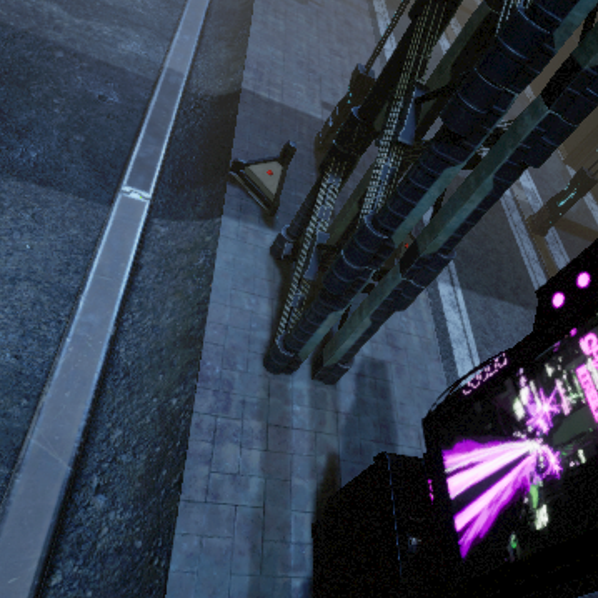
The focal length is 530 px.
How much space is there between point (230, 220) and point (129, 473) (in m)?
5.06

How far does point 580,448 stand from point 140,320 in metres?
7.78

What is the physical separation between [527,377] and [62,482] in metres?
6.06

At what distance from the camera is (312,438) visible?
8.99 meters

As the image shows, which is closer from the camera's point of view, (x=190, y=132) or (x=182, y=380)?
(x=182, y=380)

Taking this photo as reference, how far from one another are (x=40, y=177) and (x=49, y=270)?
236cm

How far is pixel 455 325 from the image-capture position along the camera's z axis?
1207cm

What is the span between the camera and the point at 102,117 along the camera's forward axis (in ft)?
42.4

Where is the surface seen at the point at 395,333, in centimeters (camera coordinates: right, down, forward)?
(206, 70, 1114)

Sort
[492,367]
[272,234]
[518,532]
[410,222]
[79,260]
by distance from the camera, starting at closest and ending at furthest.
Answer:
[518,532] < [492,367] < [410,222] < [79,260] < [272,234]

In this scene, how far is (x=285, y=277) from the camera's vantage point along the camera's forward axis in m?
10.8

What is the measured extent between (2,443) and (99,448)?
126cm

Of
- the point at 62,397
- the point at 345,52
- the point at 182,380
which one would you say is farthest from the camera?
the point at 345,52

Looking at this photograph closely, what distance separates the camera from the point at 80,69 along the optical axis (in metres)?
13.6

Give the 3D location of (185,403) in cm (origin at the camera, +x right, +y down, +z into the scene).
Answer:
(-170, 158, 873)

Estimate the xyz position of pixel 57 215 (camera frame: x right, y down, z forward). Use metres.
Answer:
(-4.65, -1.68, 10.83)

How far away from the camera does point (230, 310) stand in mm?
9794

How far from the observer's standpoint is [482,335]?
12.3 m

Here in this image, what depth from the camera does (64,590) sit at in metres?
7.55

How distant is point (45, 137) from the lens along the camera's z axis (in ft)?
38.9

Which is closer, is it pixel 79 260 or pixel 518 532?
pixel 518 532

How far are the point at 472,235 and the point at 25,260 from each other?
10862 mm

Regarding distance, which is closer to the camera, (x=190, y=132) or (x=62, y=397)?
(x=62, y=397)
